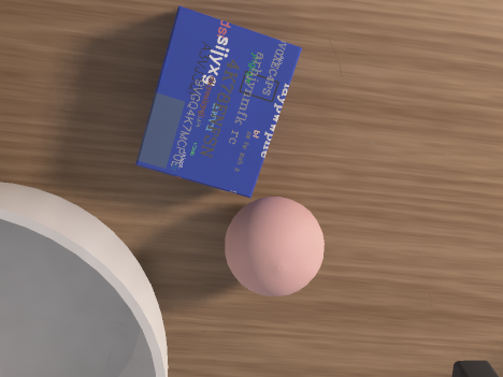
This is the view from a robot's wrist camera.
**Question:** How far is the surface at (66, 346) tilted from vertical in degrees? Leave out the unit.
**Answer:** 90

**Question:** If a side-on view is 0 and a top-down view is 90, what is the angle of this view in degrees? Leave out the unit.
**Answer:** 72

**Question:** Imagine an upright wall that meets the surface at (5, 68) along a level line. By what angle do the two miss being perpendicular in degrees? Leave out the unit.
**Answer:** 0

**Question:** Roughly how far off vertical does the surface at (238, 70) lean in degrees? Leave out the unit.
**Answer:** 90

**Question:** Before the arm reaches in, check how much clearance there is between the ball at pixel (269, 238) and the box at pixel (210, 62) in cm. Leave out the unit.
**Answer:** 0.5

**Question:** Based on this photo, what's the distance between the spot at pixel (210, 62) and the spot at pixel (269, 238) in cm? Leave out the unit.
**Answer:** 7.1

